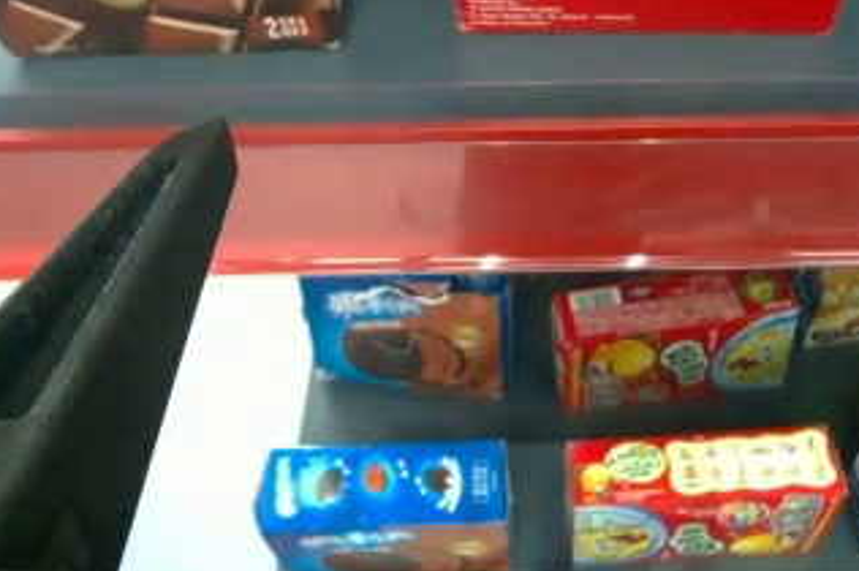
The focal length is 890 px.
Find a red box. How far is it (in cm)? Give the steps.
Location: (680, 335)
Endpoints: (554, 348), (795, 326)
Apparent size = √((795 − 554)² + (348 − 326)²) = 242 px
True size ≈ 14.2 cm
Distance = focal length × true size ÷ apparent size = 890 × 14.2 ÷ 242 = 52.2 cm
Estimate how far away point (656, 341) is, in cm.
52.2
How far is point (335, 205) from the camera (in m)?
0.214
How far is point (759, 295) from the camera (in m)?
0.505
